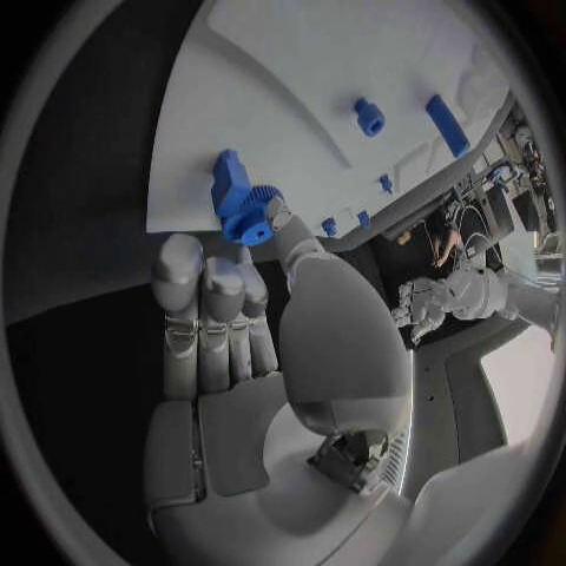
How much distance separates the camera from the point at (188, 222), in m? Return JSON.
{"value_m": 0.111}

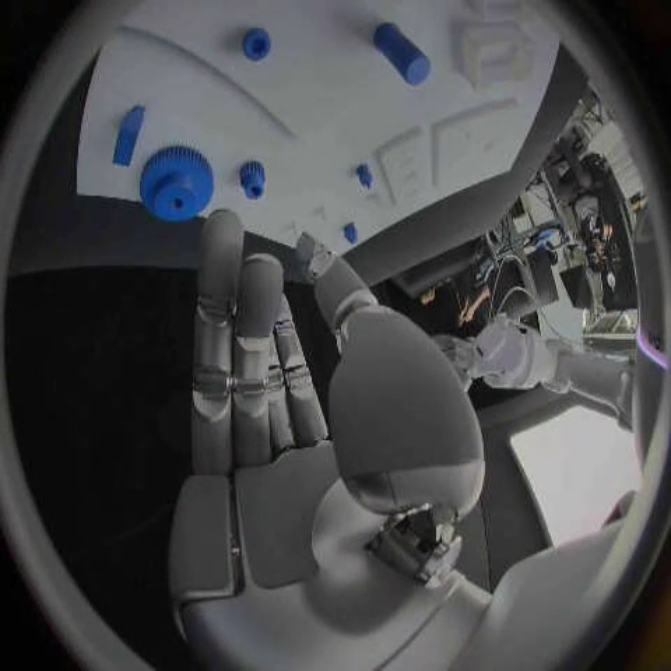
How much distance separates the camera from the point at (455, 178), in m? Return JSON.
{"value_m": 0.202}

